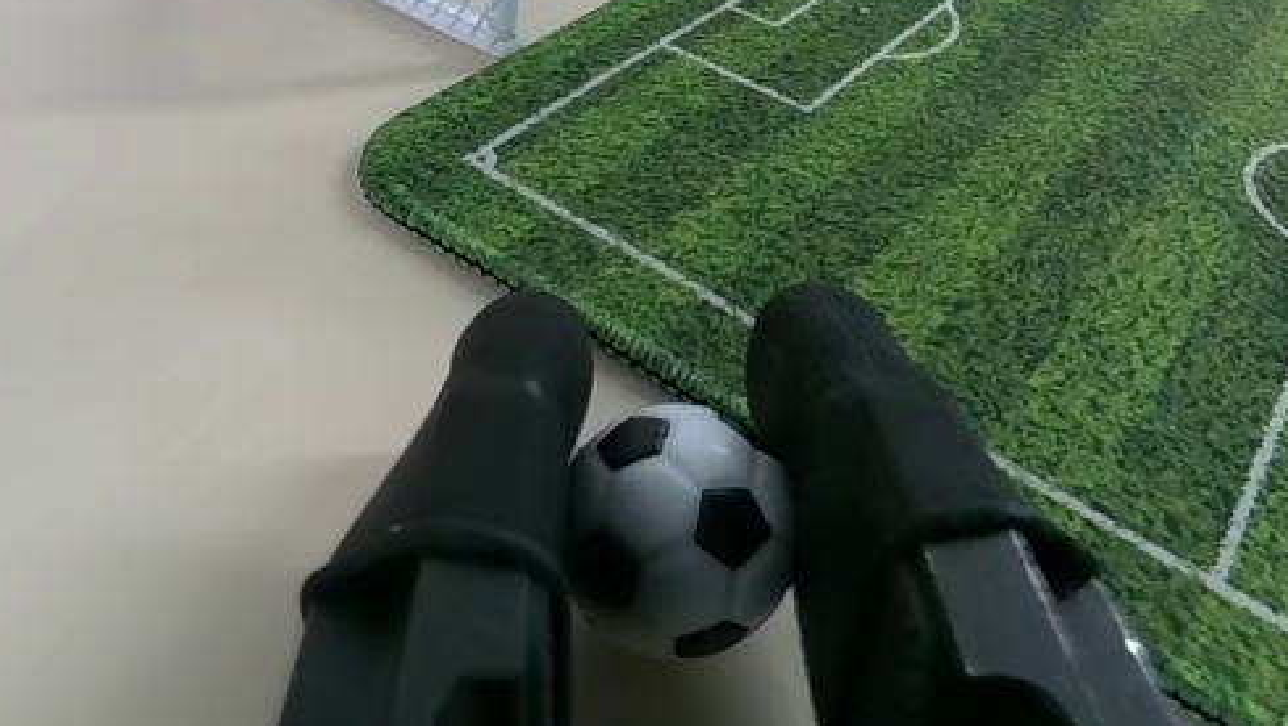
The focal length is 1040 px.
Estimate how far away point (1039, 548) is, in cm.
6.4
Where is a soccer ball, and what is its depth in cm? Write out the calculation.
Pixel: (676, 524)
Opposite edges: (680, 403), (680, 656)
Apparent size = 656 - 403 = 253 px
True size: about 2.1 cm
Distance from the camera = focal length * true size / apparent size = 1040 * 2.1 / 253 = 8.6 cm
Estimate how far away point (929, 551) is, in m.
0.063
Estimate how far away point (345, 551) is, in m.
0.064
